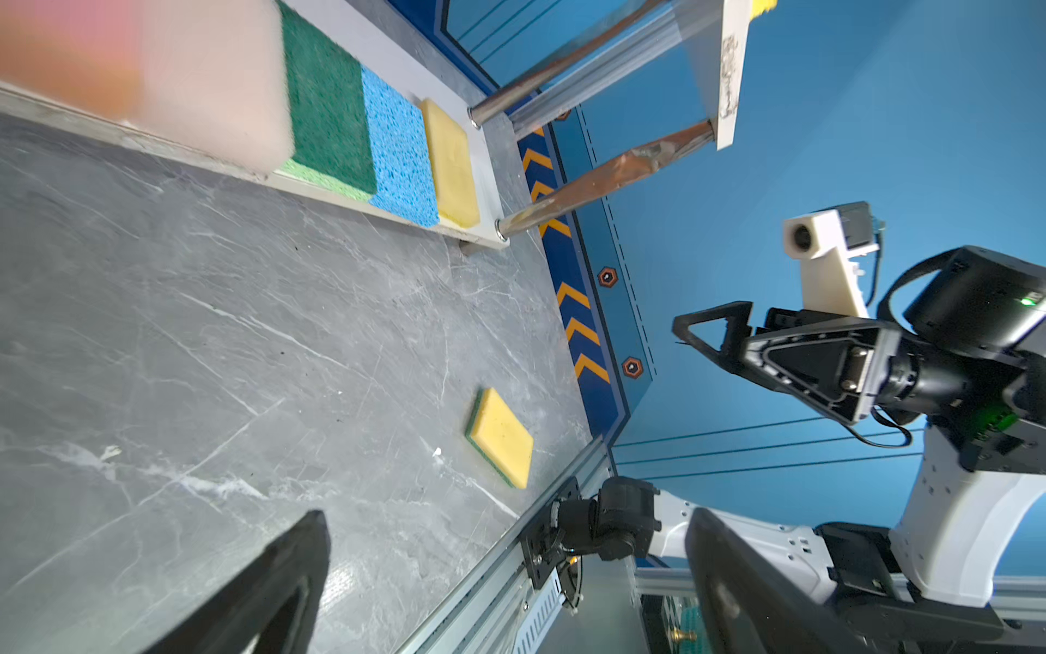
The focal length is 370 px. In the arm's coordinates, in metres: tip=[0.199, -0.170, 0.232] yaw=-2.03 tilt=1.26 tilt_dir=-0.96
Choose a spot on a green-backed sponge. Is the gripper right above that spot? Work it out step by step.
Green-backed sponge: at (332, 159)
Spot straight below the gripper: (156, 542)
Gap right in the picture ≈ -0.012 m (as if seen from straight overhead; perspective puts the point's pixel right of the landing spot)
Gap up in the picture ≈ 0.219 m
Picture right, in the arm's axes = (cos(yaw), sin(yaw)) = (cos(-2.03), sin(-2.03)) = (-0.443, -0.896)
Picture up, in the arm's axes = (-sin(yaw), cos(yaw)) = (0.896, -0.443)
Move = gap right × picture right + gap up × picture up = -0.012 × (-0.443, -0.896) + 0.219 × (0.896, -0.443) = (0.202, -0.086) m
Target = tip + move = (0.199, -0.170) + (0.202, -0.086) = (0.401, -0.256) m
Length of the move = √(0.202² + (-0.086)²) = 0.220 m
Lined up (within 0.02 m)? 0.220 ≥ 0.02, so no
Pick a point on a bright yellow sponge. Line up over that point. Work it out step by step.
Bright yellow sponge: at (499, 437)
Spot straight below the gripper: (156, 542)
Gap right in the picture ≈ 0.297 m
Gap up in the picture ≈ 0.109 m
Picture right, in the arm's axes = (cos(yaw), sin(yaw)) = (cos(-2.03), sin(-2.03)) = (-0.443, -0.896)
Picture up, in the arm's axes = (-sin(yaw), cos(yaw)) = (0.896, -0.443)
Move = gap right × picture right + gap up × picture up = 0.297 × (-0.443, -0.896) + 0.109 × (0.896, -0.443) = (-0.034, -0.314) m
Target = tip + move = (0.199, -0.170) + (-0.034, -0.314) = (0.165, -0.484) m
Length of the move = √((-0.034)² + (-0.314)²) = 0.316 m
Lined up before the move (within 0.02 m)? 0.316 ≥ 0.02, so no
